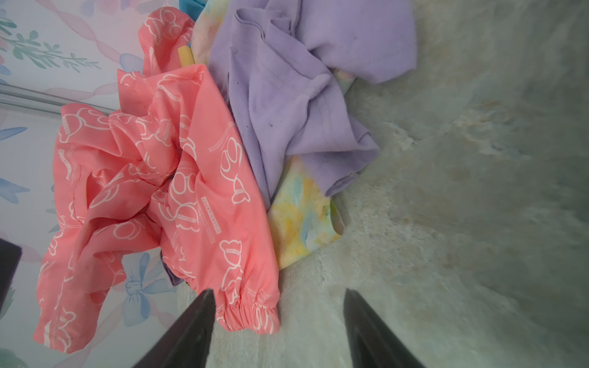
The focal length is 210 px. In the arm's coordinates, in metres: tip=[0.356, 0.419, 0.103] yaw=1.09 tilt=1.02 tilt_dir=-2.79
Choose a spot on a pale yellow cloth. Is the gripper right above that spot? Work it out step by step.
Pale yellow cloth: pixel (303, 219)
Going straight down, the gripper lands at: (366, 270)
Gap right in the picture ~ -0.051 m
Gap up in the picture ~ 0.033 m
Picture right, in the arm's axes = (cos(yaw), sin(yaw)) = (cos(1.09), sin(1.09)) = (0.462, 0.887)
Picture up, in the arm's axes = (-sin(yaw), cos(yaw)) = (-0.887, 0.462)
Move = gap right * picture right + gap up * picture up = -0.051 * (0.462, 0.887) + 0.033 * (-0.887, 0.462) = (-0.053, -0.030) m
New position = tip + move = (0.356, 0.419) + (-0.053, -0.030) = (0.303, 0.389) m
Distance to move = sqrt((-0.053)**2 + (-0.030)**2) = 0.061 m
Lined up (within 0.02 m)? 0.061 >= 0.02, so no
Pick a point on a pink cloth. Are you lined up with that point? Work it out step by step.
Pink cloth: pixel (191, 178)
Going straight down, the gripper lands at: (366, 270)
Gap right in the picture ~ -0.173 m
Gap up in the picture ~ 0.079 m
Picture right, in the arm's axes = (cos(yaw), sin(yaw)) = (cos(1.09), sin(1.09)) = (0.462, 0.887)
Picture up, in the arm's axes = (-sin(yaw), cos(yaw)) = (-0.887, 0.462)
Move = gap right * picture right + gap up * picture up = -0.173 * (0.462, 0.887) + 0.079 * (-0.887, 0.462) = (-0.150, -0.117) m
New position = tip + move = (0.356, 0.419) + (-0.150, -0.117) = (0.206, 0.302) m
Distance to move = sqrt((-0.150)**2 + (-0.117)**2) = 0.190 m
Lined up (within 0.02 m)? 0.190 >= 0.02, so no
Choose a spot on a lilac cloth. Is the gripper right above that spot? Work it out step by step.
Lilac cloth: pixel (303, 95)
Going straight down, the gripper lands at: (366, 270)
Gap right in the picture ~ -0.023 m
Gap up in the picture ~ 0.122 m
Picture right, in the arm's axes = (cos(yaw), sin(yaw)) = (cos(1.09), sin(1.09)) = (0.462, 0.887)
Picture up, in the arm's axes = (-sin(yaw), cos(yaw)) = (-0.887, 0.462)
Move = gap right * picture right + gap up * picture up = -0.023 * (0.462, 0.887) + 0.122 * (-0.887, 0.462) = (-0.119, 0.036) m
New position = tip + move = (0.356, 0.419) + (-0.119, 0.036) = (0.237, 0.455) m
Distance to move = sqrt((-0.119)**2 + 0.036**2) = 0.124 m
Lined up (within 0.02 m)? 0.124 >= 0.02, so no
